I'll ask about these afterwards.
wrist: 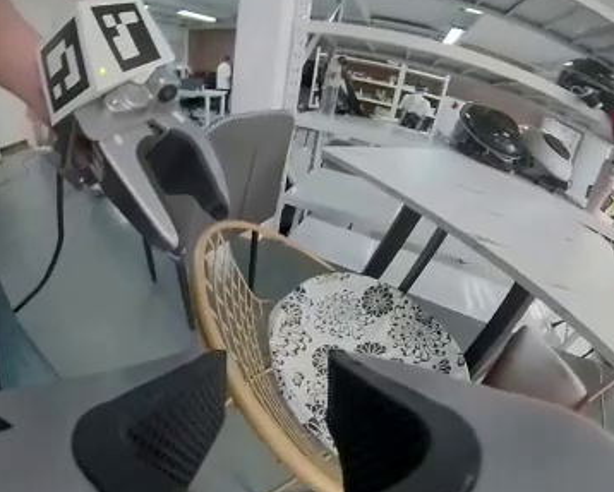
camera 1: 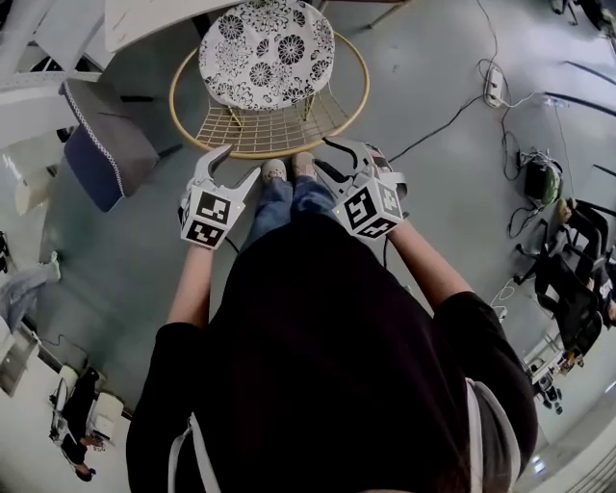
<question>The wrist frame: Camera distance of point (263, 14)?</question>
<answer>about 0.802 m</answer>
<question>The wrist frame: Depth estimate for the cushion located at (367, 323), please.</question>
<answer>about 0.587 m</answer>
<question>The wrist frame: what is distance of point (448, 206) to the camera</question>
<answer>about 0.446 m</answer>
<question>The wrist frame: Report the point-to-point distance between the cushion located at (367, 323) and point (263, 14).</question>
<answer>about 1.170 m</answer>
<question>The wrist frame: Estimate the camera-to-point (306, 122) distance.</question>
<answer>about 1.142 m</answer>
